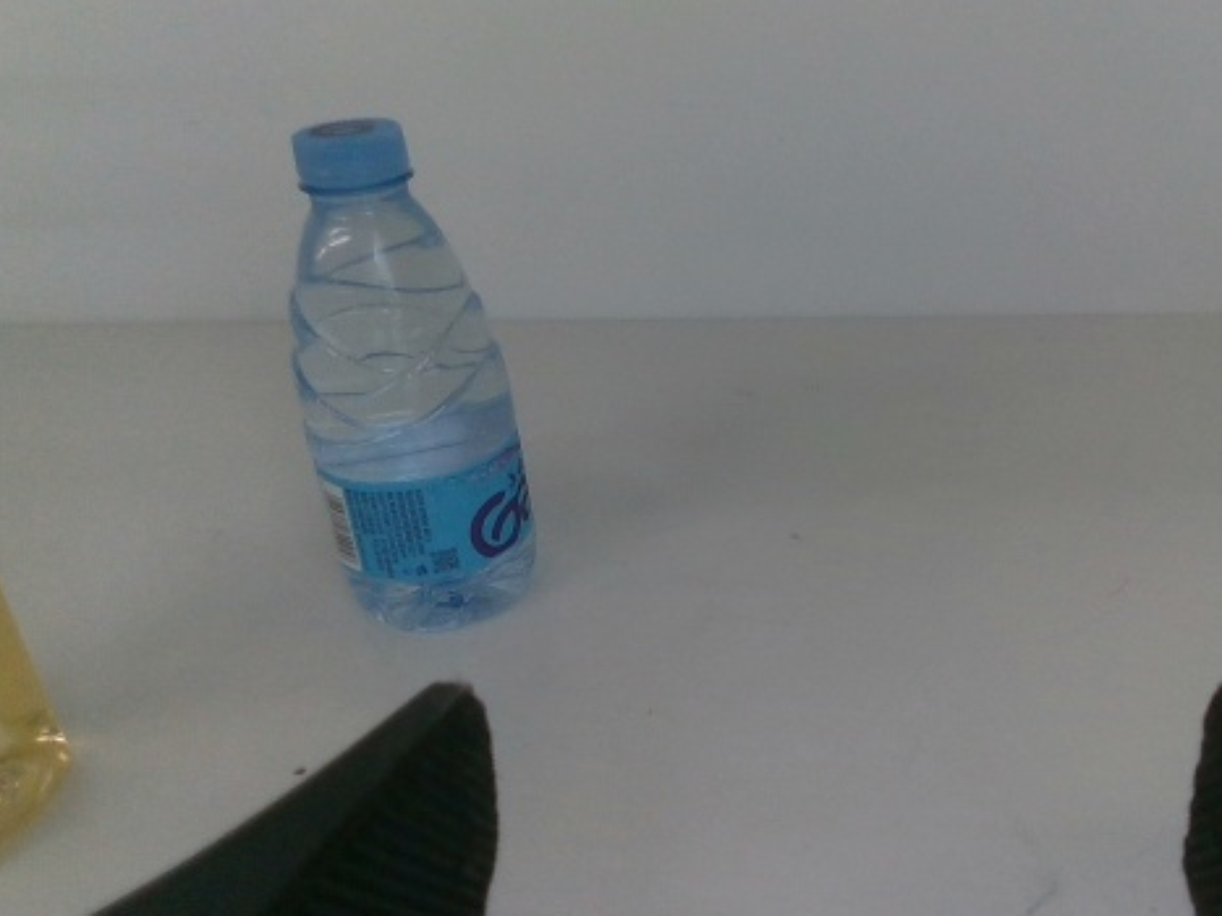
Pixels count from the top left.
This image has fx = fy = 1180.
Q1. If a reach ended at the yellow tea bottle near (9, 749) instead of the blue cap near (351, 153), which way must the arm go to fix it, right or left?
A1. right

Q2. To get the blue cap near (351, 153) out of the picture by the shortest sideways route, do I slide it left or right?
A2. left

